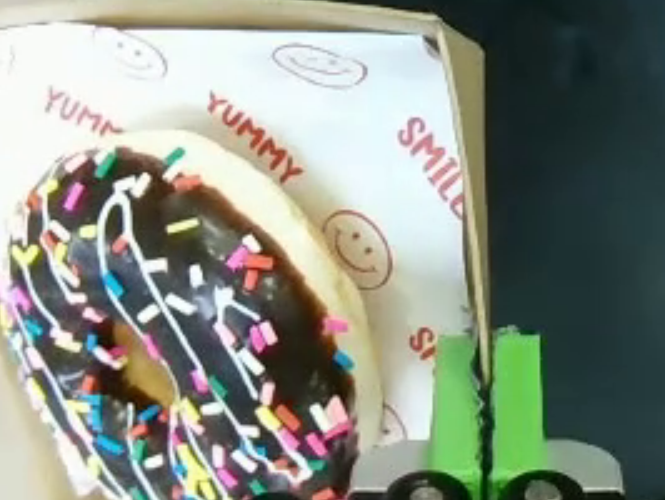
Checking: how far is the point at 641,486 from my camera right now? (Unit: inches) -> About 12.3 inches
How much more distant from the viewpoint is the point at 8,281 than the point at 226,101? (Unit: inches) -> About 1.5 inches
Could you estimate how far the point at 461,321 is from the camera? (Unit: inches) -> About 6.9 inches
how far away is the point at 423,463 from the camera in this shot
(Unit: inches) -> About 5.3 inches
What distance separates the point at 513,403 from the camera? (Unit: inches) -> About 5.6 inches
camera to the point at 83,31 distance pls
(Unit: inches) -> About 6.8 inches
